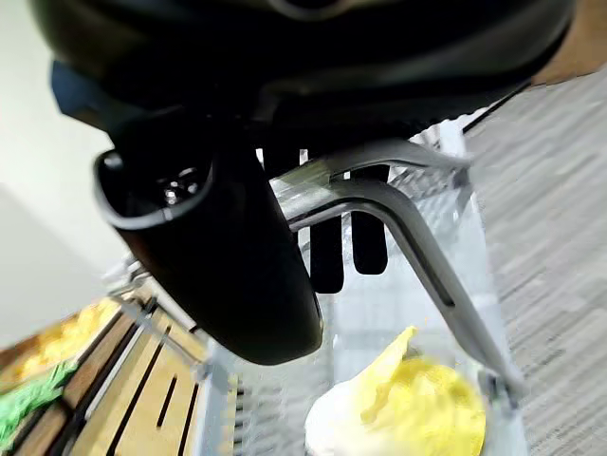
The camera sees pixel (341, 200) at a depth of 9.0cm.
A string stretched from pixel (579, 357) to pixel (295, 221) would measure 87.2cm.
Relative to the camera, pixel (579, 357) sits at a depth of 63.2cm.
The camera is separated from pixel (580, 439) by 52.5cm.
